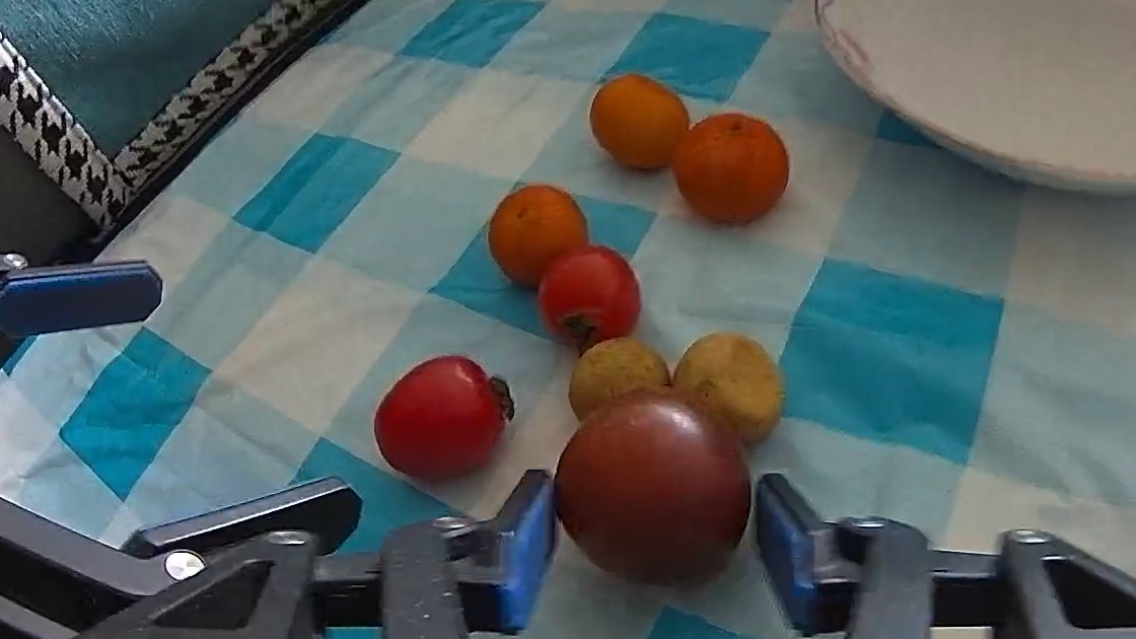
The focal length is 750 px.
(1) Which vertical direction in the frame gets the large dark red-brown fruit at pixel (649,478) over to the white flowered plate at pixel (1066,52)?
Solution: up
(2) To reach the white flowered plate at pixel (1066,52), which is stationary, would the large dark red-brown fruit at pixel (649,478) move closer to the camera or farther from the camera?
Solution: farther
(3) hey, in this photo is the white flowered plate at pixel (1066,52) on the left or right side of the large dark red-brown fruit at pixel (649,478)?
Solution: right
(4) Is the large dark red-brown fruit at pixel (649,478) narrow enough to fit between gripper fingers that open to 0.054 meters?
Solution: Yes.
